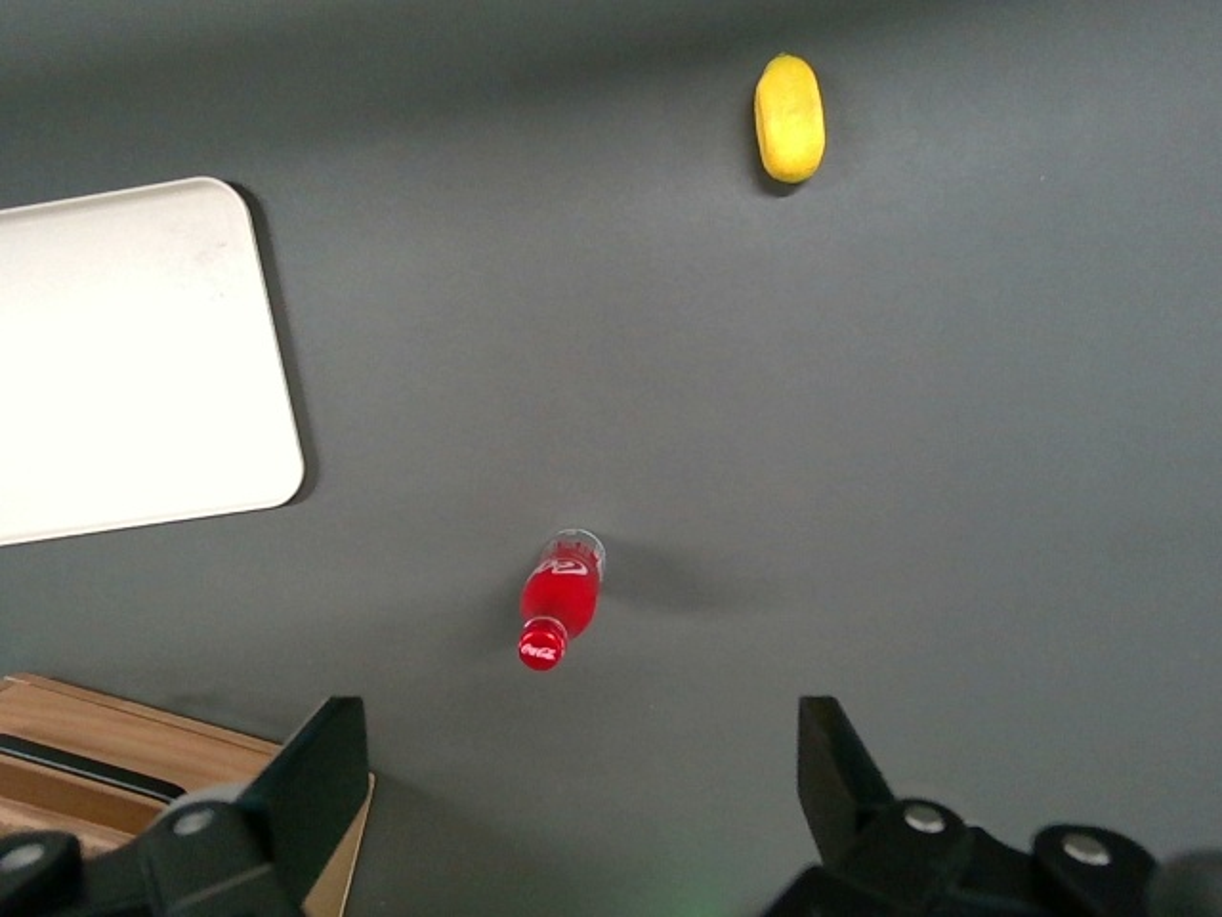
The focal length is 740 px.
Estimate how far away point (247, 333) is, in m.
0.61
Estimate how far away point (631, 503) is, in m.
0.62
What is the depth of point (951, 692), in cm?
64.5
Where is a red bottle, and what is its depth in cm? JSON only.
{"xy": [562, 587], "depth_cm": 50.5}
